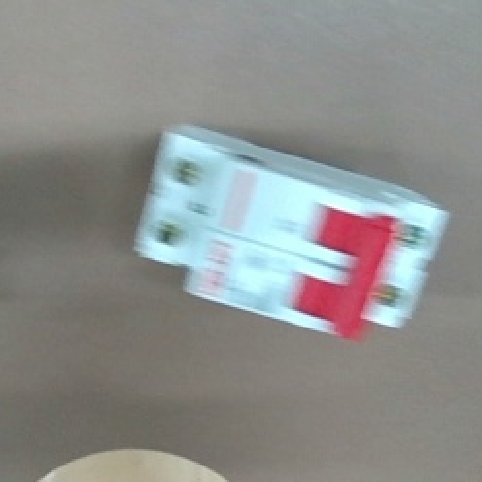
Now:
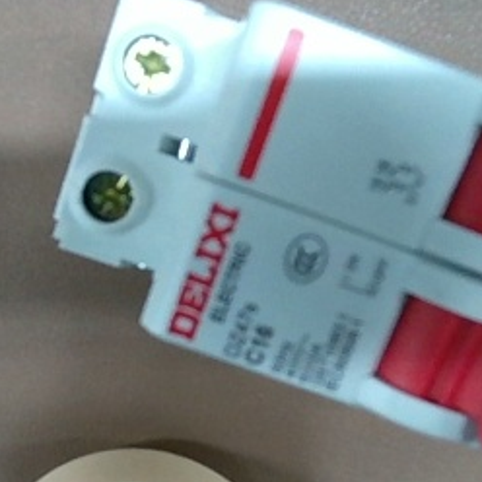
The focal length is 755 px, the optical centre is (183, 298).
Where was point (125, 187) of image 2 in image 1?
[173, 229]
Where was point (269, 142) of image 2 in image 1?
[237, 215]
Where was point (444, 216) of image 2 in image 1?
[311, 239]
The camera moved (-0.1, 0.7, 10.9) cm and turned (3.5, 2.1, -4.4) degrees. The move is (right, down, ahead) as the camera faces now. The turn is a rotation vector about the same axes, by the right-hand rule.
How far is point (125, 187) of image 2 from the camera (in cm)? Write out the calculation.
Same point in image 1: (173, 229)
Lens distortion: small
Corrected for the turn = (173, 229) rotated by (-3.5, -2.1, 4.4) degrees = (149, 274)
Disparity in y = 274 − 187 = 87 px
Pixels from centre = 274 − 298 = -24 px
Depth = (focal length × move down − pixels from centre × move ahead) / disparity = (755 × 0.7 − (-24) × 10.9) / 87 = (528.5 − (-261.6)) / 87 = 790.1 / 87 = 9.1 cm
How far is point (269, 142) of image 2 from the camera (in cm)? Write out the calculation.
Same point in image 1: (237, 215)
Lens distortion: small
Corrected for the turn = (237, 215) rotated by (-3.5, -2.1, 4.4) degrees = (213, 265)
Disparity in y = 265 − 142 = 123 px
Pixels from centre = 265 − 298 = -33 px
Depth = (focal length × move down − pixels from centre × move ahead) / disparity = (755 × 0.7 − (-33) × 10.9) / 123 = (528.5 − (-359.7)) / 123 = 888.2 / 123 = 7.2 cm
